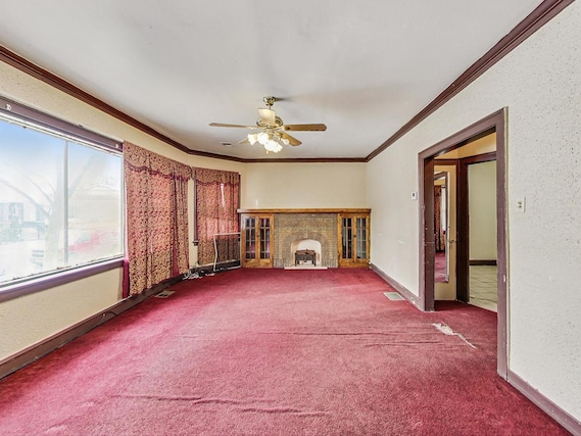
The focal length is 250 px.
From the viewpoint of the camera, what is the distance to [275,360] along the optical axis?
2208 mm

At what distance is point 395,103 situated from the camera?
9.73 ft

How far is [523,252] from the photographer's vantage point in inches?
67.2

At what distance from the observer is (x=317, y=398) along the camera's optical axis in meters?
1.75

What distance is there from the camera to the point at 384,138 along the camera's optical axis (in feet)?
14.4

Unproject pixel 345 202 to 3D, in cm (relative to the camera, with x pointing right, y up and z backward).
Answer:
(135, 37, -609)

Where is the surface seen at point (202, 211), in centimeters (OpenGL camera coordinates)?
(-179, 12, -533)

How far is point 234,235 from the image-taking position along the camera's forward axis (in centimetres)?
594

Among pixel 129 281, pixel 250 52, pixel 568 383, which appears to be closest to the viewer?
pixel 568 383

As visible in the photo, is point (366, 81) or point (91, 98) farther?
point (91, 98)

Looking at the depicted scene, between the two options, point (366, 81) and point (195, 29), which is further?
point (366, 81)

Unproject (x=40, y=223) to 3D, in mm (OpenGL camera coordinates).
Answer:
(-2420, -51, -2590)

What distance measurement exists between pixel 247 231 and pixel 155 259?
234 cm

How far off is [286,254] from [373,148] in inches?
120

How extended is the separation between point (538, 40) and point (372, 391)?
103 inches

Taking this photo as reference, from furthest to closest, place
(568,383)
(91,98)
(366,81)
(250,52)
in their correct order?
(91,98) > (366,81) > (250,52) > (568,383)

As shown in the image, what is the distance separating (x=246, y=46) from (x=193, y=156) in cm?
377

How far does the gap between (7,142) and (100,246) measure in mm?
1433

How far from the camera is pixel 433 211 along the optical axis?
324 centimetres

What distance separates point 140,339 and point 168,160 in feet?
9.44

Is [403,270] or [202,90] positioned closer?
[202,90]

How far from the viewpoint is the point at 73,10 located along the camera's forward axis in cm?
169

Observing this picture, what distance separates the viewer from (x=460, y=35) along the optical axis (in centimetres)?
178
